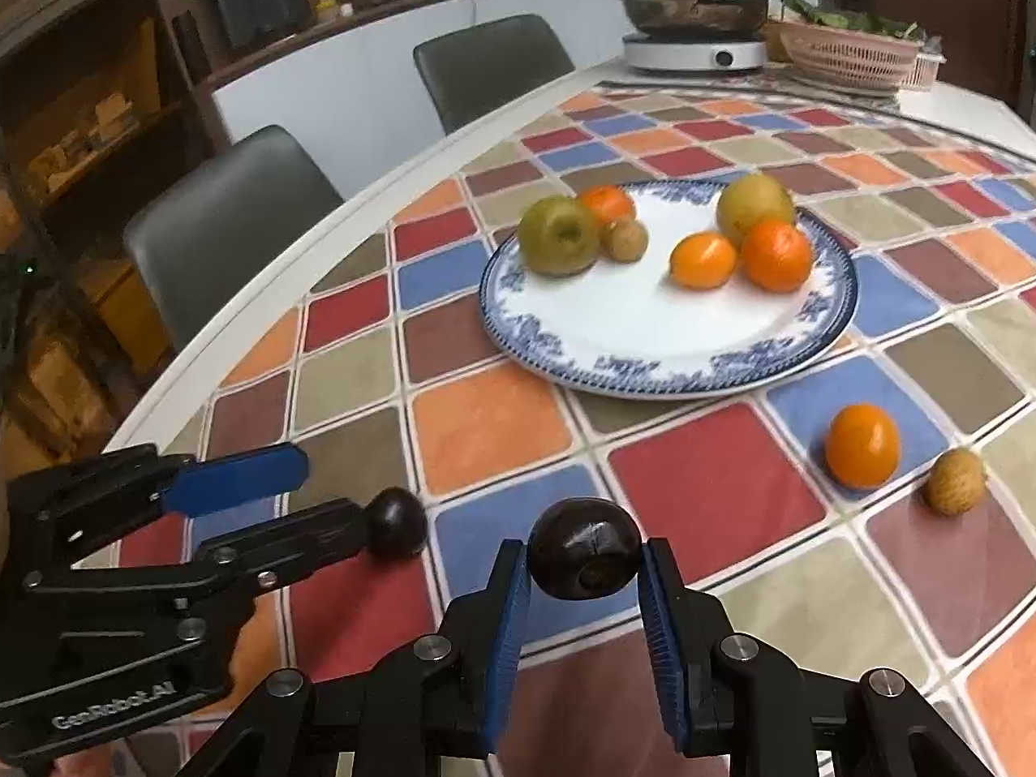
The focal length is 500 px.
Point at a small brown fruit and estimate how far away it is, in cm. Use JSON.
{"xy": [956, 481], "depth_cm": 14.8}
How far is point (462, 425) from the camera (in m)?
0.230
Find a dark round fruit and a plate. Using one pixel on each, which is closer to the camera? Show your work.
Dark round fruit: at (582, 550), depth ≈ 11.0 cm
Plate: at (618, 331), depth ≈ 25.1 cm
Compare the depths: 11.0 < 25.1
Closer: dark round fruit
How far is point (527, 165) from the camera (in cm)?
43.9
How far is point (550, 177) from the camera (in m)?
0.408
